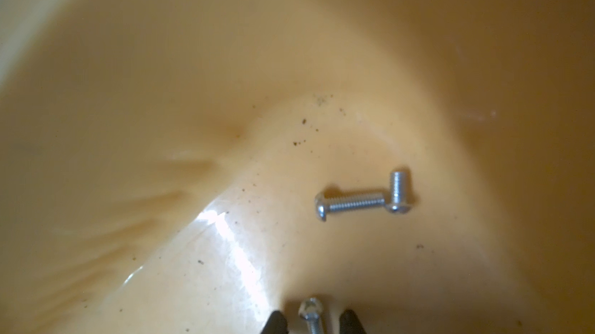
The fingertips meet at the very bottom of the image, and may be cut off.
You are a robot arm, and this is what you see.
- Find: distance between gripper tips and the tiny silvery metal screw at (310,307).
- 0.011 m
